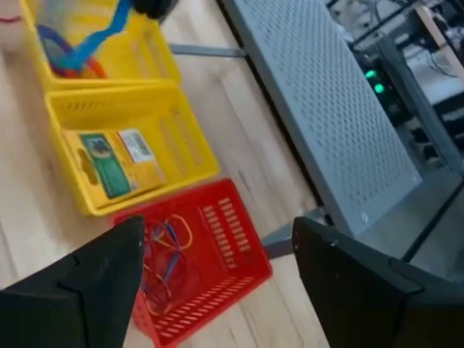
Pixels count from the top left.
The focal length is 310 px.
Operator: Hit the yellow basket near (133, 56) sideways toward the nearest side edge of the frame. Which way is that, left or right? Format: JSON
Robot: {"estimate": "left"}
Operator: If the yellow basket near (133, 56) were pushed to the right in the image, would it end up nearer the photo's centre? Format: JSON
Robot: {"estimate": "yes"}
